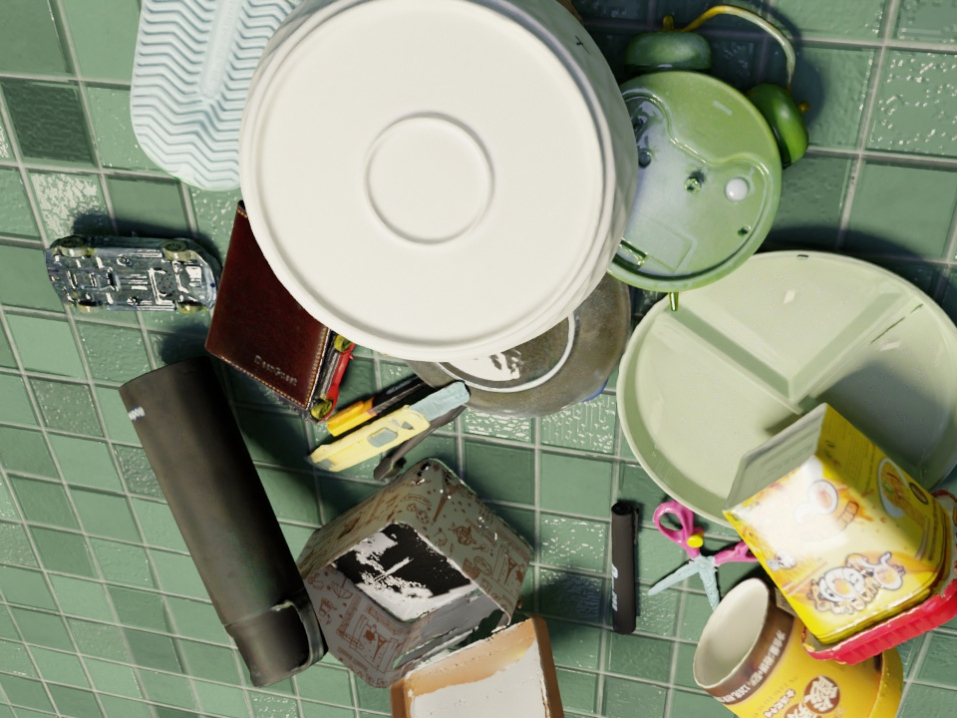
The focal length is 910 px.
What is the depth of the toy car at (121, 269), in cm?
65.4
